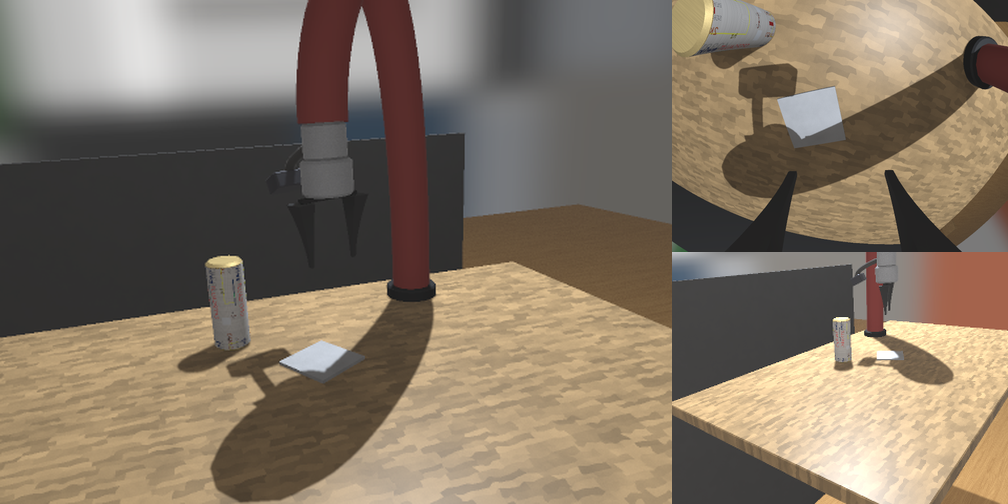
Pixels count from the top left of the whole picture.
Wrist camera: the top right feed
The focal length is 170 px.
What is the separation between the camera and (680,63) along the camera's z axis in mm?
190

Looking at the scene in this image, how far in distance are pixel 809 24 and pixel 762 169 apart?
0.259m

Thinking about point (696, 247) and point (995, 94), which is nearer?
point (995, 94)

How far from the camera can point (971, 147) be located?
0.279 meters

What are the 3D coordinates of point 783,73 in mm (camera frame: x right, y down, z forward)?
(-77, -71, 214)

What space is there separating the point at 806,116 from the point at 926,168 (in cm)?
24.4

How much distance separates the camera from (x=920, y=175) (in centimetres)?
30.5

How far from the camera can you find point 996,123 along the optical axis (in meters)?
0.256

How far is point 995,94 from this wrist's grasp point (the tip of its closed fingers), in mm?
335

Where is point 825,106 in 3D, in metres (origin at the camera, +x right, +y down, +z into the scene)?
(-0.020, -0.027, 0.233)

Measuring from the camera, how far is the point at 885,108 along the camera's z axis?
9.44 inches

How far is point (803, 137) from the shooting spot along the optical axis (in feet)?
0.834

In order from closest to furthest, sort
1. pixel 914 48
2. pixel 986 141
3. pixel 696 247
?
pixel 914 48 < pixel 986 141 < pixel 696 247

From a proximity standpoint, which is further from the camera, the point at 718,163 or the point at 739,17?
the point at 718,163

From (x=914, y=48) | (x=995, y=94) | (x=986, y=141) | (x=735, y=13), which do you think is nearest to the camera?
(x=735, y=13)

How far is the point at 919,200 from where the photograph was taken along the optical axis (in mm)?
345

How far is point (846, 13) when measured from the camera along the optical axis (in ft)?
0.592

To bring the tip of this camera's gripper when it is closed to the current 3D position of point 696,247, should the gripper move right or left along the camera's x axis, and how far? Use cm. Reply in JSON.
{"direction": "left", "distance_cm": 46.9}

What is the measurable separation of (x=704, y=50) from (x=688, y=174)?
1.388ft

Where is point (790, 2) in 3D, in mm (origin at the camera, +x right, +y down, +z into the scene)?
(-65, -159, 171)

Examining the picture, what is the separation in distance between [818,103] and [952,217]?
21.33 inches

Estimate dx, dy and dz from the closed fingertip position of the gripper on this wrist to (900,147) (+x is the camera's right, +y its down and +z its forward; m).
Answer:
(0.103, 0.001, 0.151)

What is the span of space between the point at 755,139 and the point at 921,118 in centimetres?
27.5

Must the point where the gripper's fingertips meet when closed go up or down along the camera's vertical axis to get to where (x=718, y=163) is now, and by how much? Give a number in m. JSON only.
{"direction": "down", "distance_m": 0.043}

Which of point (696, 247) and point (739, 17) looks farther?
point (696, 247)

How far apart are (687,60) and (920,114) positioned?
40.5cm

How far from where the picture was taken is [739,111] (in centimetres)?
23.7
